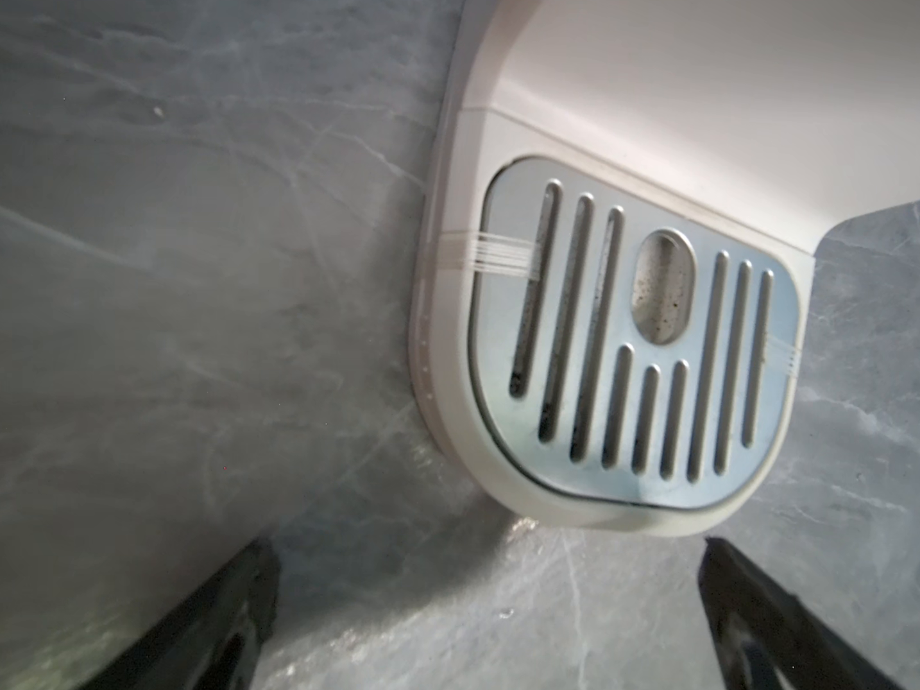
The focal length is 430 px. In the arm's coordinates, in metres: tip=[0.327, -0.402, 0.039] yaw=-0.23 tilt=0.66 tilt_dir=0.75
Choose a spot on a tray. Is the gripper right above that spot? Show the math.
Tray: at (629, 353)
Spot straight below the gripper: (461, 525)
Error right in the image ≈ 0.037 m
Error up in the image ≈ 0.043 m
Image right, in the arm's axes = (cos(yaw), sin(yaw)) = (cos(-0.23), sin(-0.23)) = (0.974, -0.228)
Image up, in the arm's axes = (-sin(yaw), cos(yaw)) = (0.228, 0.974)
Move = error right × image right + error up × image up = 0.037 × (0.974, -0.228) + 0.043 × (0.228, 0.974) = (0.046, 0.033) m
Goal = tip + move = (0.327, -0.402) + (0.046, 0.033) = (0.373, -0.369) m
Distance to move = √(0.046² + 0.033²) = 0.057 m
Lined up (within 0.02 m)? 0.057 ≥ 0.02, so no
